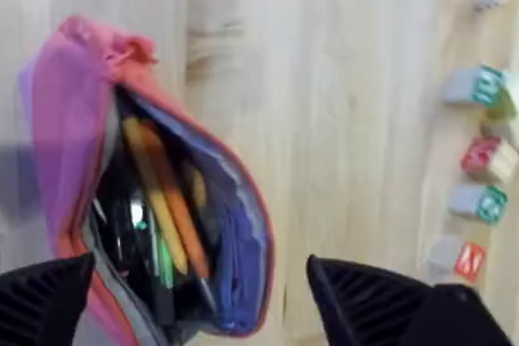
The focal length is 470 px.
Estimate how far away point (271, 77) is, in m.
0.359
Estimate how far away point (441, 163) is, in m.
0.430
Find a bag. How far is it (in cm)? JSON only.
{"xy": [89, 85], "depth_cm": 24.1}
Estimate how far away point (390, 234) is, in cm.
42.5
